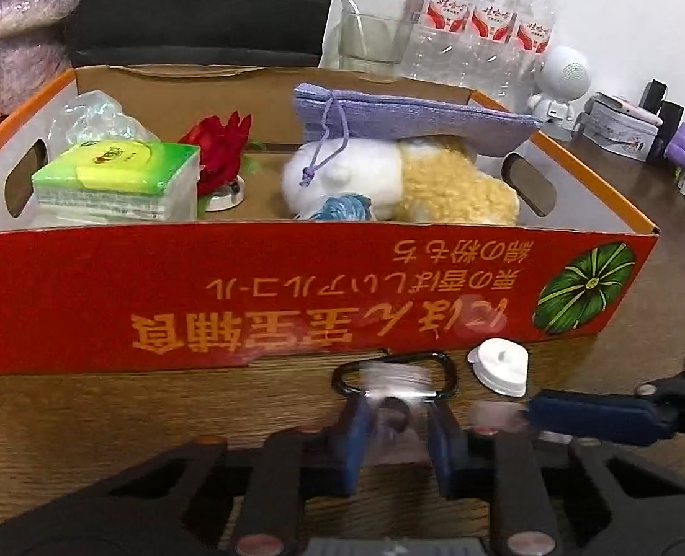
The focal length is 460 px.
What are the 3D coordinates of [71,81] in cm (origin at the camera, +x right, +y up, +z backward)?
(-19.9, 14.1, -27.1)

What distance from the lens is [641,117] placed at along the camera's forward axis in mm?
575

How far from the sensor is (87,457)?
0.457 ft

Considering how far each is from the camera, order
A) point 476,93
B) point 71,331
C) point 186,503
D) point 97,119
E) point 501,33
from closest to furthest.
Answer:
point 186,503
point 71,331
point 97,119
point 476,93
point 501,33

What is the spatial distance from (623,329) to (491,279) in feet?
0.432

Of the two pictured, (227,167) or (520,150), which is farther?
(520,150)

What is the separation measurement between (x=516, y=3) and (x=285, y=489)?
0.615 metres

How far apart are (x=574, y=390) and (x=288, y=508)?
7.07 inches

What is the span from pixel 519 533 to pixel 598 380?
0.598 feet

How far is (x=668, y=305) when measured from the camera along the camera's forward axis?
278 millimetres

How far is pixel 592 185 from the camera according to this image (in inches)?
9.43

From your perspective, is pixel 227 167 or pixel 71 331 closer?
pixel 71 331

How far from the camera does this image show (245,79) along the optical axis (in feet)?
1.043

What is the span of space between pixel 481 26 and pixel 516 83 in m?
0.107

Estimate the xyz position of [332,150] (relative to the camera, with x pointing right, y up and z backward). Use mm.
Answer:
(-6, 71, -252)

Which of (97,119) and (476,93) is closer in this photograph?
(97,119)

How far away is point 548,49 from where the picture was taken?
52.8cm

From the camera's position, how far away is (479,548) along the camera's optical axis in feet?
0.183

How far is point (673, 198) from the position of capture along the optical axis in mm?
499

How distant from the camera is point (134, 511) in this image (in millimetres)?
64

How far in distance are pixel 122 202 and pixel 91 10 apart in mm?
338

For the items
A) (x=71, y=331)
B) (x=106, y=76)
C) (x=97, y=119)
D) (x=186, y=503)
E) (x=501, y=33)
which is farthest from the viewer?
(x=501, y=33)

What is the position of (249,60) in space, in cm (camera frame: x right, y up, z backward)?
(-9.6, 21.5, -42.0)
